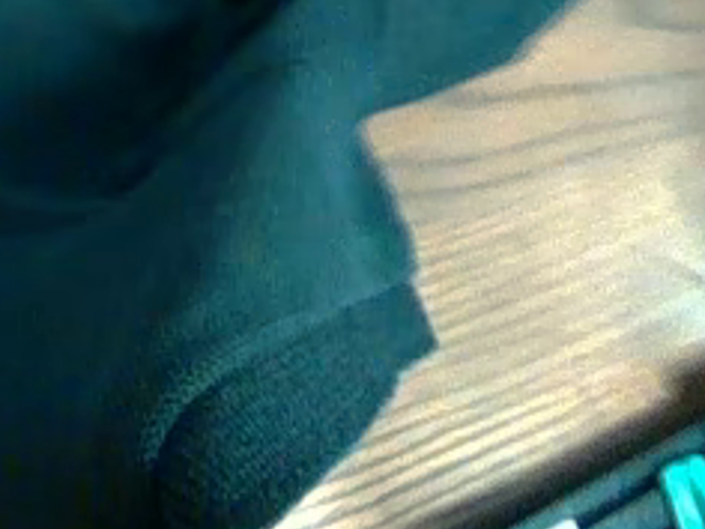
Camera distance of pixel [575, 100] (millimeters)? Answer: About 446 millimeters.
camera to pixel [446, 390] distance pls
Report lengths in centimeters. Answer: Approximately 37.3 centimeters.
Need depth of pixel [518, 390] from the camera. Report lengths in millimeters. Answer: Approximately 391 millimeters.
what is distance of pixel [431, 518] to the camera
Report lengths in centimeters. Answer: The camera is 35.6 centimeters from pixel [431, 518].
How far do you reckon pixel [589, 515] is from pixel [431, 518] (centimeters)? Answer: That's roughly 5.9 centimeters.
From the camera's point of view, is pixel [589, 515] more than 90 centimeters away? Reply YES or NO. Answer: NO
